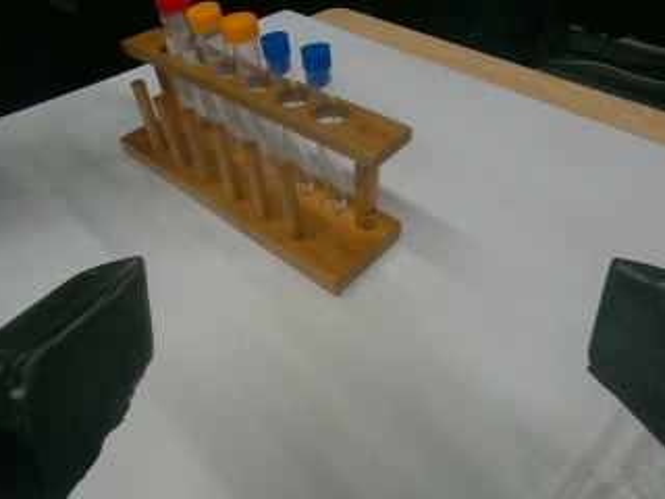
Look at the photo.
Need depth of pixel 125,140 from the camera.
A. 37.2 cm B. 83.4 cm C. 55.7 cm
A
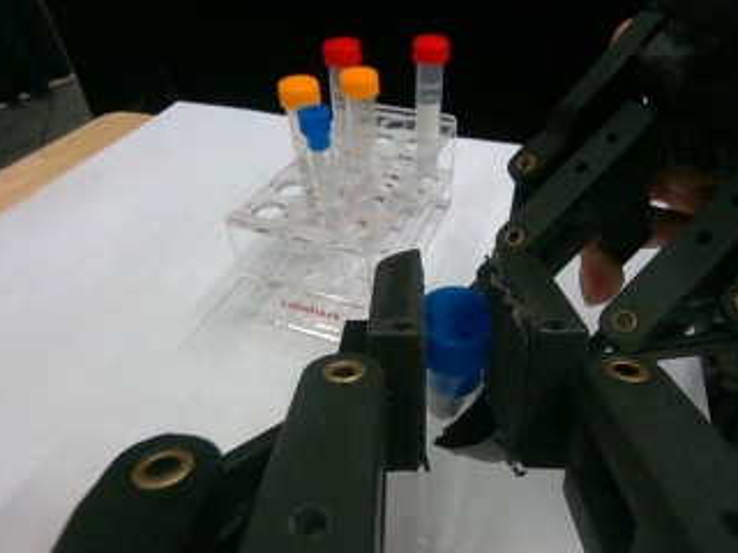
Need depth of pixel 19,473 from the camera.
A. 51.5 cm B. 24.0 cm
B
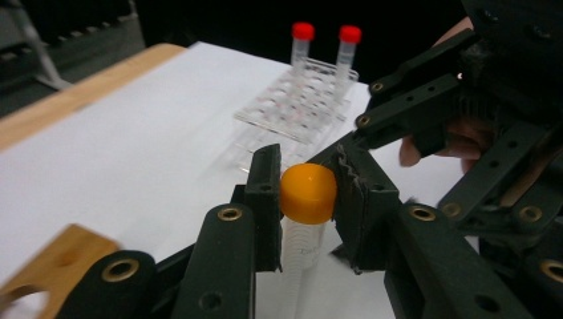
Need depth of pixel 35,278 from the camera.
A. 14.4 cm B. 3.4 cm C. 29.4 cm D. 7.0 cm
A
